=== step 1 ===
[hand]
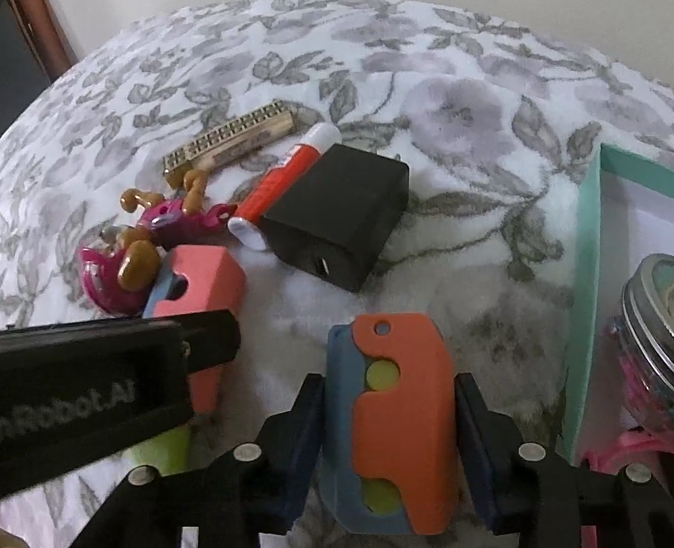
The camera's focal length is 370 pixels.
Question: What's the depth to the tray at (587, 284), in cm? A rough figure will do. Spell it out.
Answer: ten centimetres

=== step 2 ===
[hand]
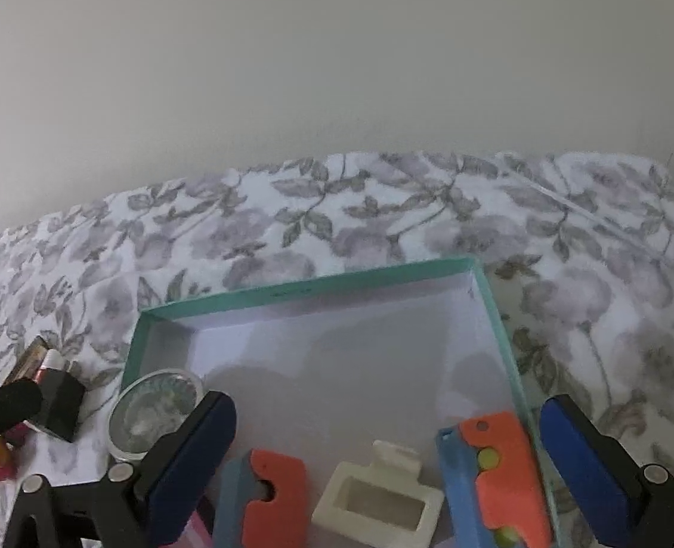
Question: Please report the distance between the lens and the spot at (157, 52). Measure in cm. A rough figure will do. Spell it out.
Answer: thirty-two centimetres

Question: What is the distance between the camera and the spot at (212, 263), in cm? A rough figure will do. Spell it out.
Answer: twenty-nine centimetres

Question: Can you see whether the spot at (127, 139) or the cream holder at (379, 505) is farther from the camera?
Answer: the spot at (127, 139)

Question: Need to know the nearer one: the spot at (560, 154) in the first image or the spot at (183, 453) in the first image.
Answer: the spot at (183, 453) in the first image

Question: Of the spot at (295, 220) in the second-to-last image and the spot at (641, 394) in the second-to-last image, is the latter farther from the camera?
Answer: no

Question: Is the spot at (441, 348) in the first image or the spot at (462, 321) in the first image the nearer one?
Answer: the spot at (441, 348) in the first image

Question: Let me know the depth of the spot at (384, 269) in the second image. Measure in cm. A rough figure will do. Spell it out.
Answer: twenty-two centimetres

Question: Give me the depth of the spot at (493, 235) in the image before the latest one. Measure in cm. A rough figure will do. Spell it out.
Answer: fifteen centimetres

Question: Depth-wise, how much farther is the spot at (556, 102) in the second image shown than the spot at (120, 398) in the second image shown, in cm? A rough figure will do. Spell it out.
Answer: eleven centimetres

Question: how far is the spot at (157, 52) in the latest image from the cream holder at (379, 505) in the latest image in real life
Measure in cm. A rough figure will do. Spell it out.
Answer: forty-five centimetres

